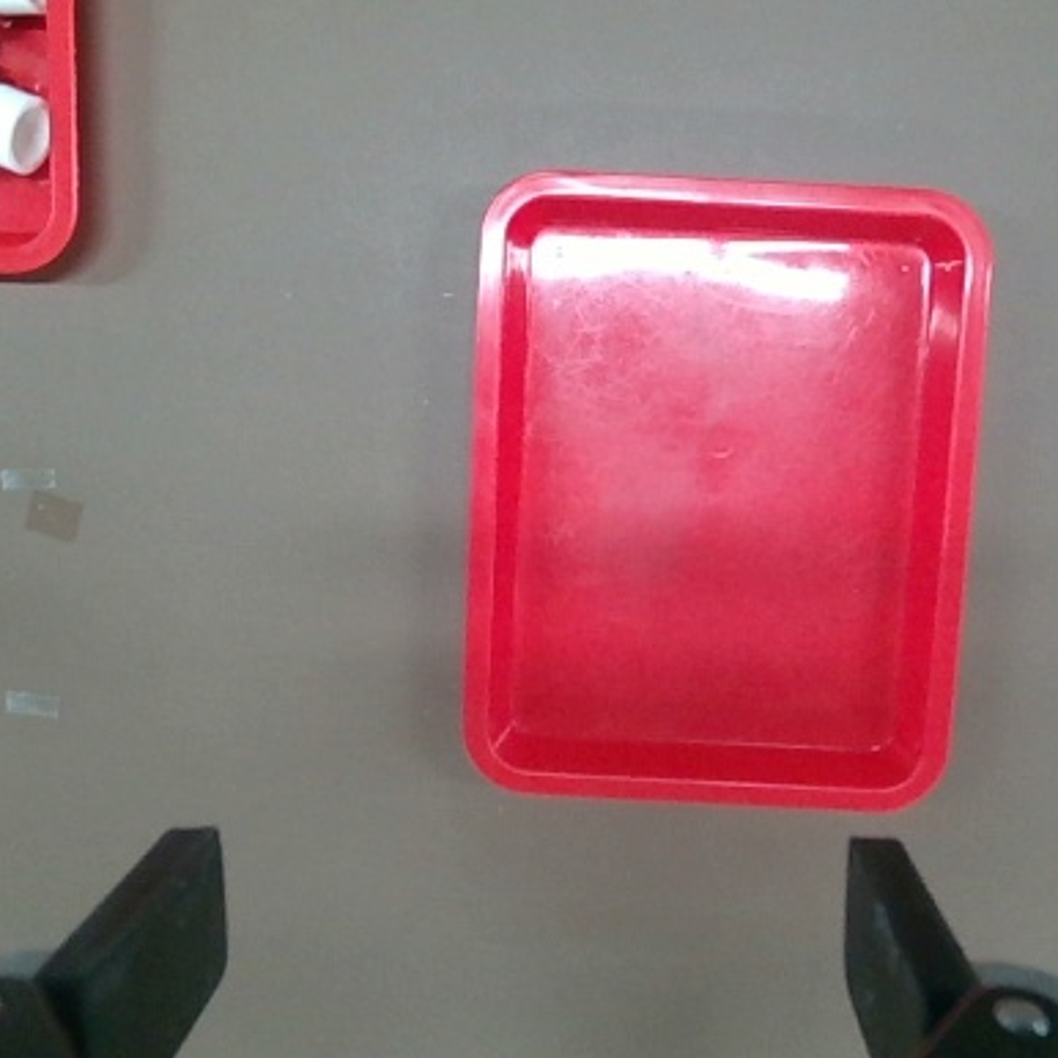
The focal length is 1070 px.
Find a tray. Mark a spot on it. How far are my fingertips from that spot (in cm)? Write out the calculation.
Where the fingertips would meet: at (545, 859), depth ~ 16.4 cm
Tray: at (727, 371), depth ~ 57.7 cm
Forward = object depth - fingertip depth = 57.7 - 16.4 = 41.3 cm
Right of the fingertips ~ 7.2 cm
Down from the fingertips ~ -11.5 cm
Distance = sqrt(forward**2 + right**2 + down**2) = sqrt(41.3**2 + 7.2**2 + (-11.5)**2) = 43.5 cm
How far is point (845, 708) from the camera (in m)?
0.597
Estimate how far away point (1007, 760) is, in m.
0.602
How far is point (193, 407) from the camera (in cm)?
58.6
